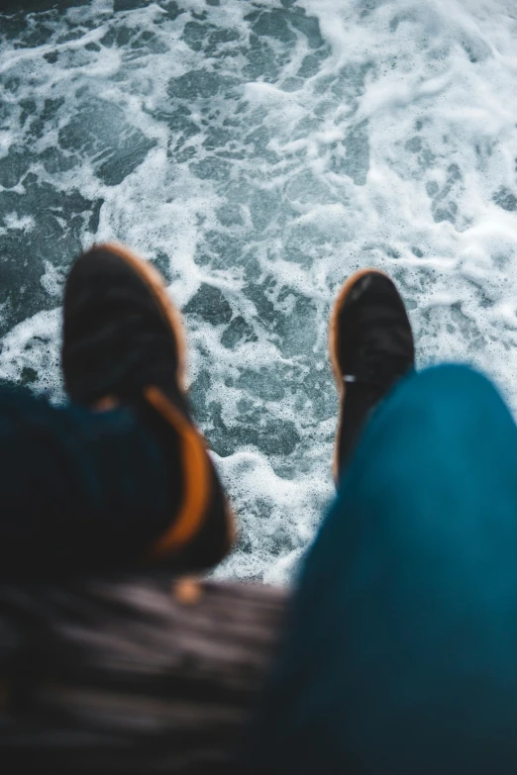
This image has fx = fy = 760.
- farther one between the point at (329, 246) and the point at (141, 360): The point at (329, 246).
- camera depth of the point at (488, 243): 0.863 metres.
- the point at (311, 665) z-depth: 0.396 metres.
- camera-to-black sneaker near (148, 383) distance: 0.583 metres.
